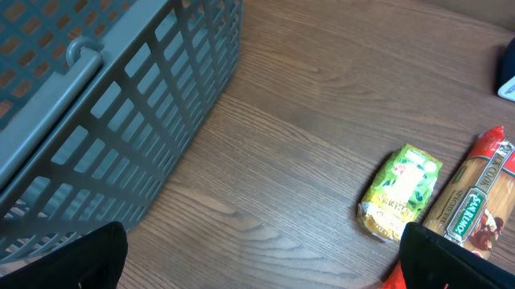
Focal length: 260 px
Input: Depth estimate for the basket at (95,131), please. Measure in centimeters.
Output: 17.3 cm
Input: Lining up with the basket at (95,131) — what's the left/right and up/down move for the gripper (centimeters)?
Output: Left by 10.9 cm and up by 0.4 cm
